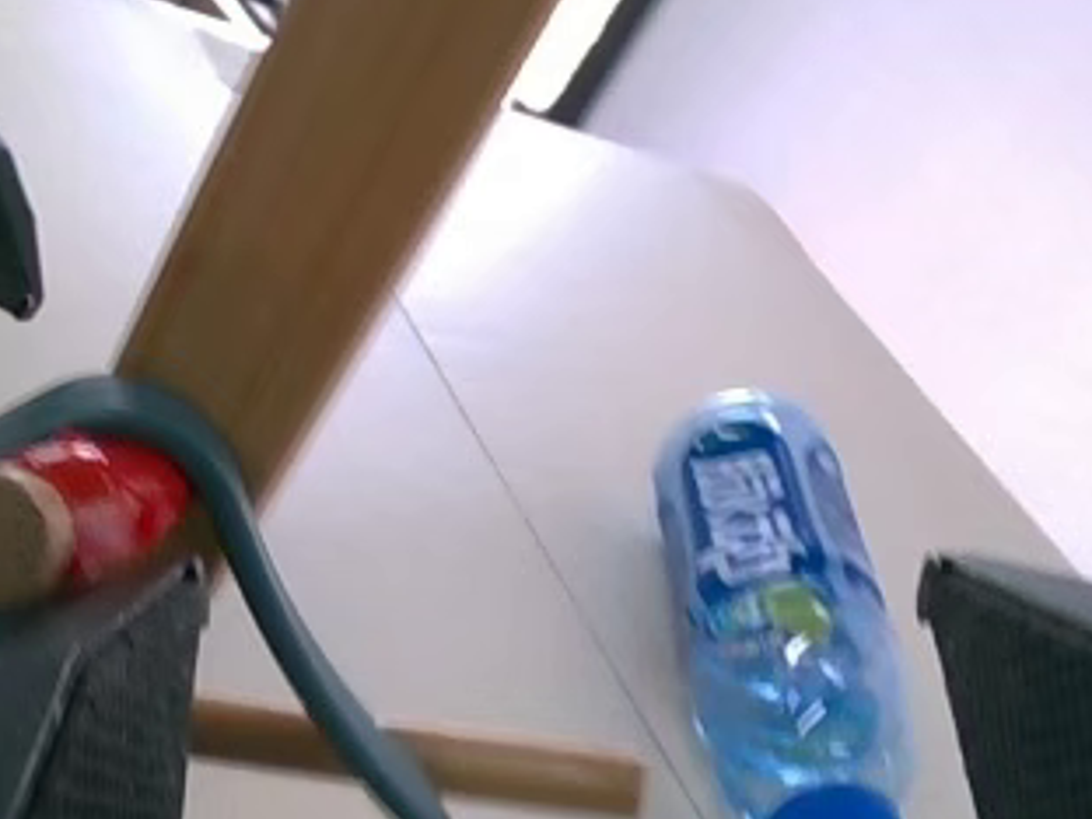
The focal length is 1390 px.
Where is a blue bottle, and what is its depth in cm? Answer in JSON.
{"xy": [785, 631], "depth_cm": 41.5}
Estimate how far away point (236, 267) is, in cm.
14.0
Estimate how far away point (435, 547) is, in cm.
46.2
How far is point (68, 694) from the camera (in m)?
0.075
